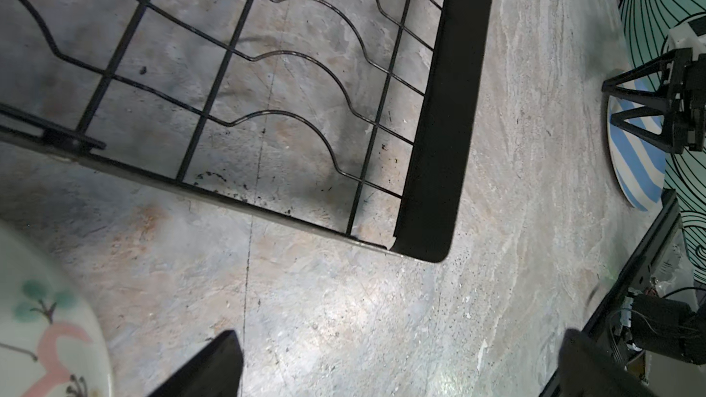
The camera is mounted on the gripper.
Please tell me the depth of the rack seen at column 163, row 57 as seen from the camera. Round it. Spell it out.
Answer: sixteen centimetres
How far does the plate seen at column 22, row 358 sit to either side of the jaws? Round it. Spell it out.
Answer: left fourteen centimetres
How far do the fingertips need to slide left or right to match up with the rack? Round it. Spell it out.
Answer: left eleven centimetres
